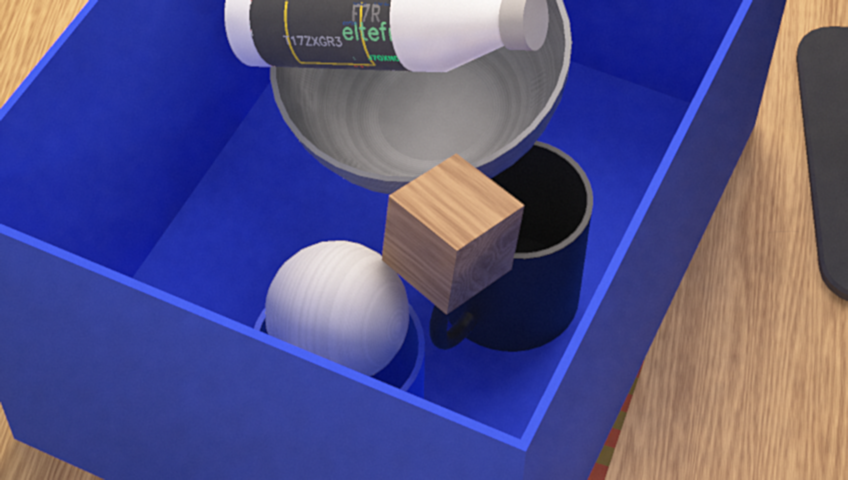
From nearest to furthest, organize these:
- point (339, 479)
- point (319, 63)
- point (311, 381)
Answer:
point (311, 381)
point (339, 479)
point (319, 63)

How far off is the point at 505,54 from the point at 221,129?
20.1cm

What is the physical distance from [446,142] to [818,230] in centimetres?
24.6

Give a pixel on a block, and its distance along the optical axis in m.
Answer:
(451, 232), 0.813 m

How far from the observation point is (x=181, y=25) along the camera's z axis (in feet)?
3.17

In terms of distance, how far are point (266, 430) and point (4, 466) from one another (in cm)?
21.8

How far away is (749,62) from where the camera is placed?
954mm

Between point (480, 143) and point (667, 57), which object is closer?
point (480, 143)

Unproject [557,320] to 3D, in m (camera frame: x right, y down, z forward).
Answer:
(0.077, 0.046, 0.991)

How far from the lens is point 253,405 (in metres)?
0.80

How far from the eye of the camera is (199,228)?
1052 mm

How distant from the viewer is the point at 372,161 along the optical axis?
96.0 centimetres

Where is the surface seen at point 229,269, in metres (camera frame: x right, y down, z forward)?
(-0.117, 0.018, 1.034)

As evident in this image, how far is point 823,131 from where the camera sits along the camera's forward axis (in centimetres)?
109.1

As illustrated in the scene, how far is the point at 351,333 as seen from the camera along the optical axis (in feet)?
2.74

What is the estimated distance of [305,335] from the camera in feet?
2.75

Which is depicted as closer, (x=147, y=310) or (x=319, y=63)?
(x=147, y=310)

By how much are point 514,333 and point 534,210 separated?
0.262ft
